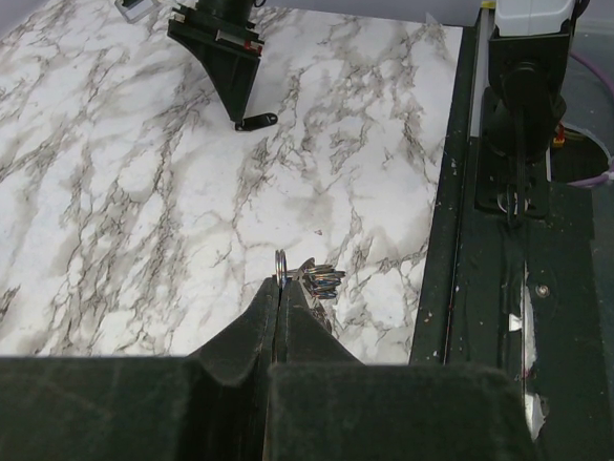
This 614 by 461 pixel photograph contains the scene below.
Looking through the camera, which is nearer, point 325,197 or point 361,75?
point 325,197

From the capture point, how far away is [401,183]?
0.452 meters

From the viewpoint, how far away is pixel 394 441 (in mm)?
30

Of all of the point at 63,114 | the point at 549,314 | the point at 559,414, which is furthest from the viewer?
the point at 63,114

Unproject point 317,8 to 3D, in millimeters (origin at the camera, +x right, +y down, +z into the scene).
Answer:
(18, -376, 703)

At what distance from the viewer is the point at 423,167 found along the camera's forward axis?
46.4 centimetres

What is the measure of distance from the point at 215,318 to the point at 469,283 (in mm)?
237

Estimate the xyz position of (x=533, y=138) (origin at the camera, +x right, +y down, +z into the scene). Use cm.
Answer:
(22.7, -9.2, 41.3)

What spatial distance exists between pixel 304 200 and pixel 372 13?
429mm

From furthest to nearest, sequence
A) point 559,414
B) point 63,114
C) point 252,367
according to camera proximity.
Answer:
1. point 63,114
2. point 559,414
3. point 252,367

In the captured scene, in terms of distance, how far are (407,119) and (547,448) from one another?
0.370m

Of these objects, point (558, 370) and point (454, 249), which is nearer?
point (558, 370)

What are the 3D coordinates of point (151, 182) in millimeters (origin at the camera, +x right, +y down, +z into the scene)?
(-177, -55, 466)

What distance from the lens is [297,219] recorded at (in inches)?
16.89

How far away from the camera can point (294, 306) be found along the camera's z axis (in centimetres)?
11.6

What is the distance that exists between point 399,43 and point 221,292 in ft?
1.477

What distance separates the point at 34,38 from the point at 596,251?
830mm

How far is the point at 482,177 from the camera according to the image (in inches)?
17.47

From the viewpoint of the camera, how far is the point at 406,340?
1.155 feet

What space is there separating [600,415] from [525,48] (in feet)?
0.989

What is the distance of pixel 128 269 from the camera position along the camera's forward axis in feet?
1.320

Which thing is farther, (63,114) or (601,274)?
(63,114)

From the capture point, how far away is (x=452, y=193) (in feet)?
1.463
